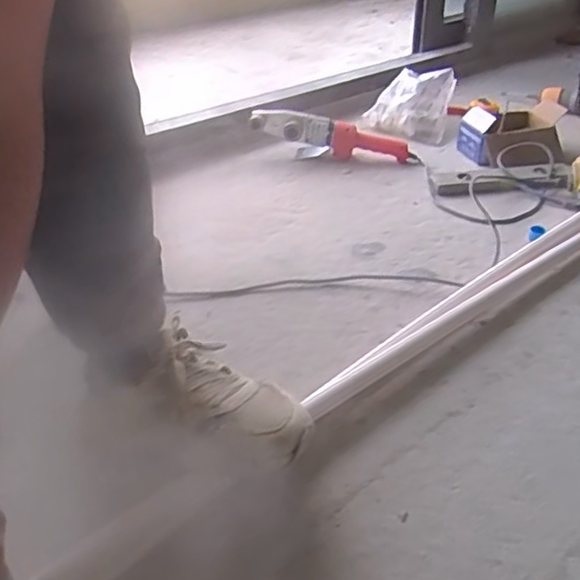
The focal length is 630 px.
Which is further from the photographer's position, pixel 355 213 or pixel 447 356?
pixel 355 213

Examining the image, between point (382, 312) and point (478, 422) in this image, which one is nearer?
point (478, 422)

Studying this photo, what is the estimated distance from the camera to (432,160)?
51.01 inches

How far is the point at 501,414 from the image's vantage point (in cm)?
77.0

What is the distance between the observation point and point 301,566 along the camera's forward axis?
616mm

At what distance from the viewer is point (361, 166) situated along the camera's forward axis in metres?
1.30

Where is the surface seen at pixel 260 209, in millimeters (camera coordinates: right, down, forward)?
(-54, -151, 1170)

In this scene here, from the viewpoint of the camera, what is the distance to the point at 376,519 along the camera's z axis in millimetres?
661

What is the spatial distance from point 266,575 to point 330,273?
48.9cm

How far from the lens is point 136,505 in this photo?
612mm

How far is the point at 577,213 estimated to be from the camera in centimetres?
115.0

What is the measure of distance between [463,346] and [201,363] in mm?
379

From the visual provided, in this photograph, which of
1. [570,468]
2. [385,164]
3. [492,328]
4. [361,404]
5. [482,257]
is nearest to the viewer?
[570,468]

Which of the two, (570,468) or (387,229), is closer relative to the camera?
(570,468)

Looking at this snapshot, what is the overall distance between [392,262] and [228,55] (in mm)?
1409

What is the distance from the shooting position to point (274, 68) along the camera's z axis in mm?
2116

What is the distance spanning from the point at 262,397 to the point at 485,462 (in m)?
0.27

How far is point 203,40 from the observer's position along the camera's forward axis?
2.14 m

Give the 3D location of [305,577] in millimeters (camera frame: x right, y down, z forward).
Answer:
(15, 264, 610)

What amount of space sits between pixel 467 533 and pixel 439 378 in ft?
0.69

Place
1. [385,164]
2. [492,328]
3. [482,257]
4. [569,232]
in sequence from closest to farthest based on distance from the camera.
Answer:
[492,328]
[482,257]
[569,232]
[385,164]

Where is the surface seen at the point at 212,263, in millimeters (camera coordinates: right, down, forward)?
(-124, -43, 1011)

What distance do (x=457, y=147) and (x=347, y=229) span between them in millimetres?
424
